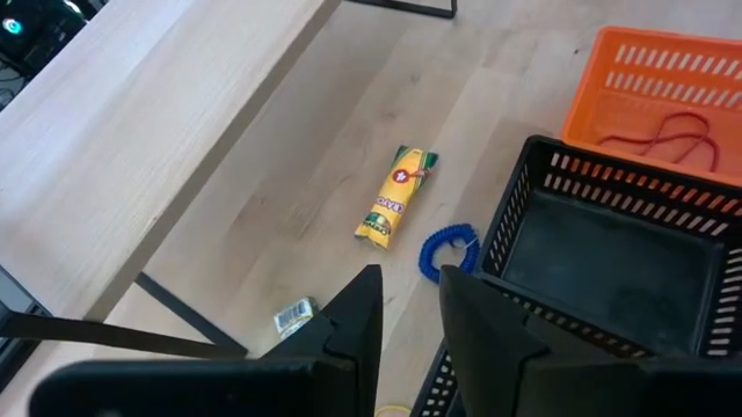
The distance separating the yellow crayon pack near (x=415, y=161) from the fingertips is 22.2cm.
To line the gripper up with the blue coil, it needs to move 5.7cm right.
